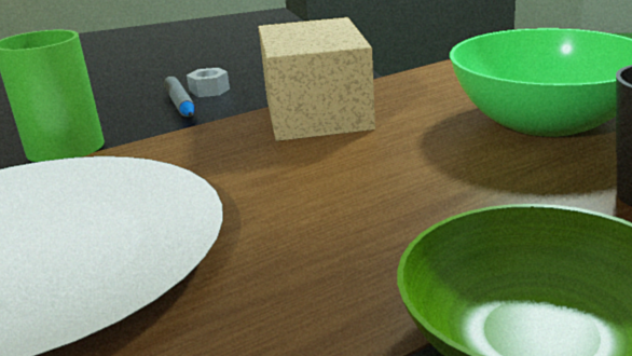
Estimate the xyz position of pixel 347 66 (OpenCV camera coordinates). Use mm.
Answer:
(28, -98, 605)

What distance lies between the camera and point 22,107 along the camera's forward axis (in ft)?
1.975

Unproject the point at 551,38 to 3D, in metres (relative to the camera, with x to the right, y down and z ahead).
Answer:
(0.234, -0.139, 0.671)

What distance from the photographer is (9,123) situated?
0.731m

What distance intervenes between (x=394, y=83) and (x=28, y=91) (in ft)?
1.194

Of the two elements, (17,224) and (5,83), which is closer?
(17,224)

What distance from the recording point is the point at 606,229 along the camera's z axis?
1.242 feet

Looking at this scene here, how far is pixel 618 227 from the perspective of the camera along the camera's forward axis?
1.226 feet

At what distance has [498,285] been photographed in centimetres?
38.6

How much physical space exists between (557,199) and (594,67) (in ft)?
0.732

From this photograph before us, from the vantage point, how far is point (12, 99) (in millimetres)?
605

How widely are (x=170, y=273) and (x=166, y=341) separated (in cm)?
4.9

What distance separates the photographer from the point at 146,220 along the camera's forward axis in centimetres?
49.6

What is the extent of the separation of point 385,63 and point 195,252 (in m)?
1.428

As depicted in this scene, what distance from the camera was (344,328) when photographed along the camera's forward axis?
1.224 ft
